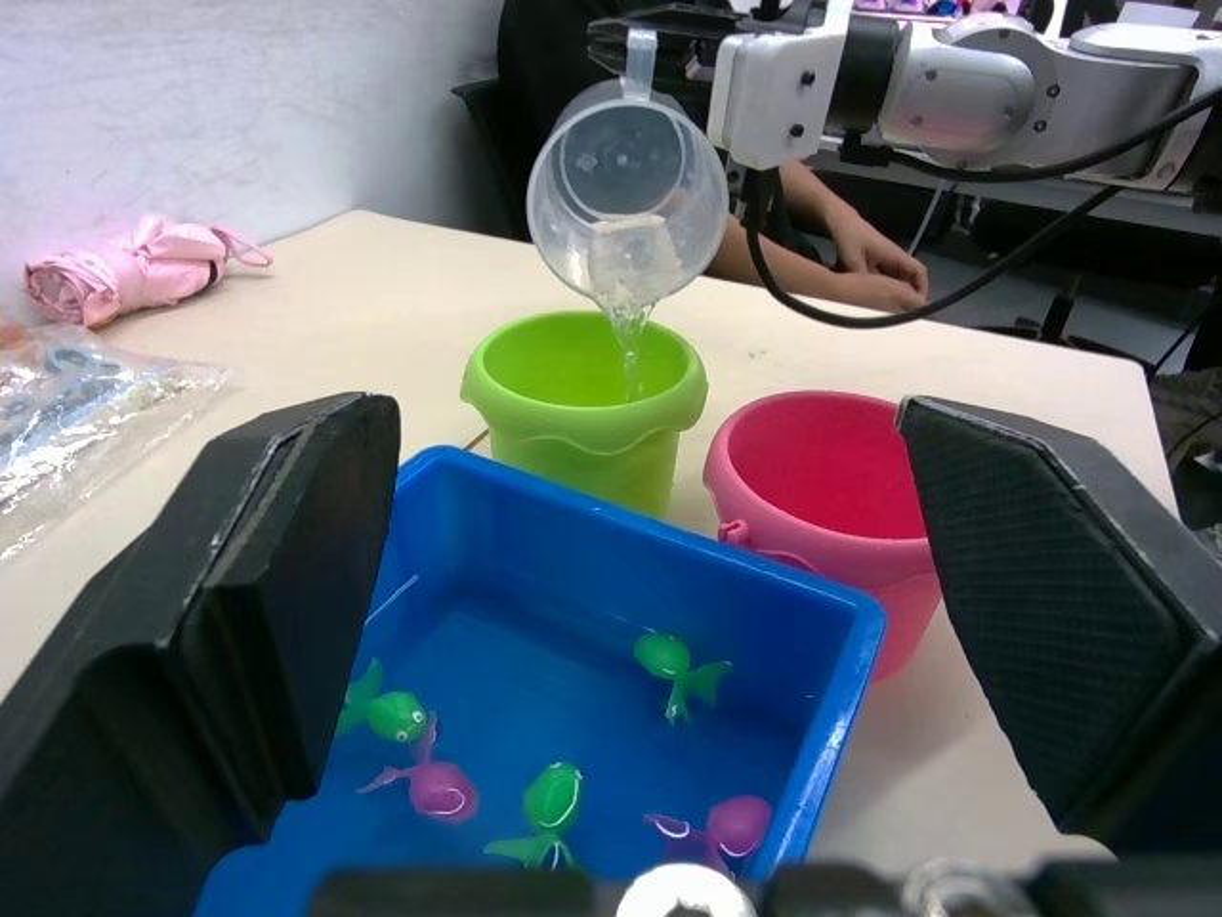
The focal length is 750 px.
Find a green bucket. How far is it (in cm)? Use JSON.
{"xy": [545, 381], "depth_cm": 39.5}
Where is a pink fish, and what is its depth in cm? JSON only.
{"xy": [443, 793], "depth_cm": 25.2}
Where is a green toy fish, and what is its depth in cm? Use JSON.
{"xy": [392, 715], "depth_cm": 26.5}
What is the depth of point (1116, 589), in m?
0.061
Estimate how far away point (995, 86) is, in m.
0.303
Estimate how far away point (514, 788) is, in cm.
25.5
